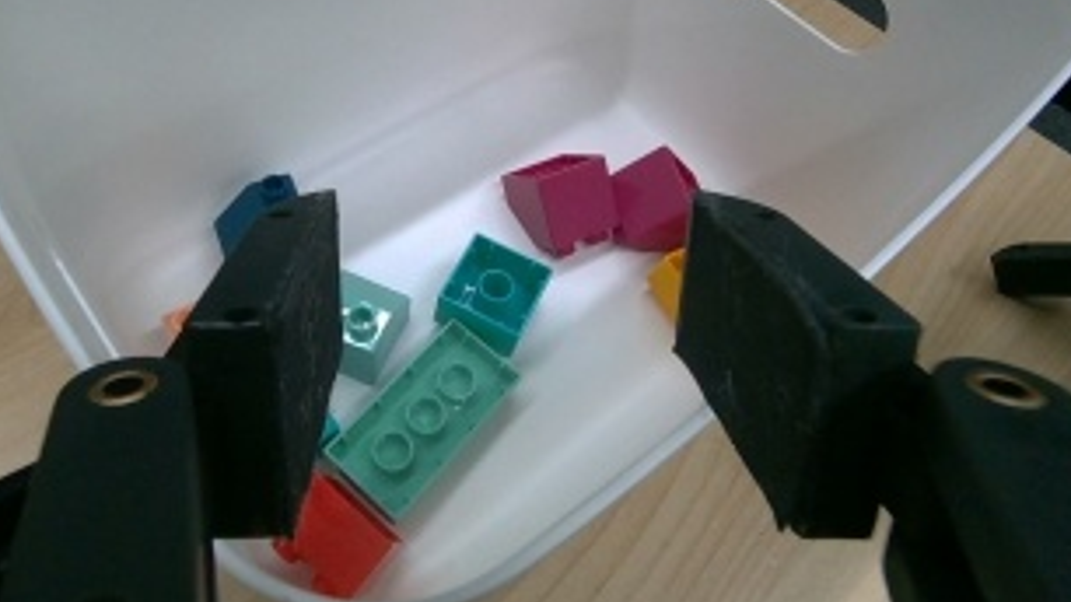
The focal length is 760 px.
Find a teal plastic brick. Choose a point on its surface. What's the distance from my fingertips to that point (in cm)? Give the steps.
Where the fingertips would meet: pixel (503, 261), depth ≈ 11.4 cm
Teal plastic brick: pixel (428, 411), depth ≈ 25.4 cm
Forward = object depth - fingertip depth = 25.4 - 11.4 = 14.0 cm
Right of the fingertips ≈ -1.3 cm
Down from the fingertips ≈ 5.9 cm
Distance = √(forward² + right² + down²) = √(14.0² + (-1.3)² + 5.9²) = 15.2 cm
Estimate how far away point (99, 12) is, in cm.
20.4
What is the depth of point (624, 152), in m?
0.340
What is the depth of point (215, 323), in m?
0.071
